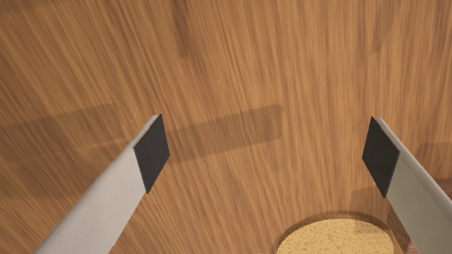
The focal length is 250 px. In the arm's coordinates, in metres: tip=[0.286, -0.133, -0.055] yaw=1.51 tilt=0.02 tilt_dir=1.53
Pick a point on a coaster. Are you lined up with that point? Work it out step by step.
Coaster: at (333, 252)
Going straight down, the gripper lands at: (263, 105)
Gap right in the picture ≈ 0.058 m
Gap up in the picture ≈ -0.132 m
Picture right, in the arm's axes = (cos(yaw), sin(yaw)) = (cos(1.51), sin(1.51)) = (0.061, 0.998)
Picture up, in the arm's axes = (-sin(yaw), cos(yaw)) = (-0.998, 0.061)
Move = gap right · picture right + gap up · picture up = 0.058 · (0.061, 0.998) + (-0.132) · (-0.998, 0.061) = (0.135, 0.050) m
Goal = tip + move = (0.286, -0.133) + (0.135, 0.050) = (0.421, -0.083) m
Distance to move = √(0.135² + 0.050²) = 0.144 m
Lined up (within 0.02 m)? 0.144 ≥ 0.02, so no
